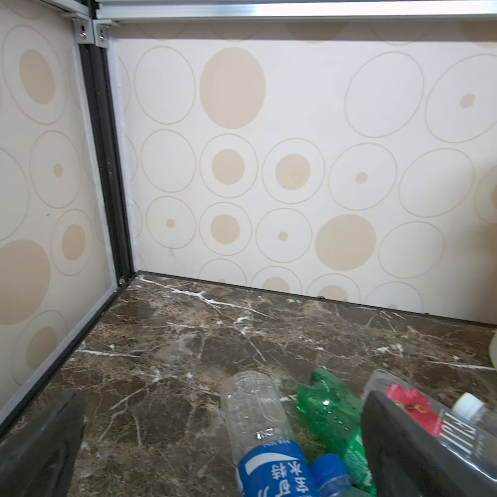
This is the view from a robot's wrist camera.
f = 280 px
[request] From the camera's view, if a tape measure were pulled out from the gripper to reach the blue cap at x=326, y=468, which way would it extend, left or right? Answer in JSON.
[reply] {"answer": "right"}
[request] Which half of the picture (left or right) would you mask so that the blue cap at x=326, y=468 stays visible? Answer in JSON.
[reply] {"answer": "left"}
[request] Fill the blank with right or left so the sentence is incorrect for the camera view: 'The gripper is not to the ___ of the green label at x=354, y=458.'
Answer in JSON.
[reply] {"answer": "left"}
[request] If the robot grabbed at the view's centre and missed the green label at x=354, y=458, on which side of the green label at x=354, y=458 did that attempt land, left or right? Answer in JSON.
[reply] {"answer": "left"}
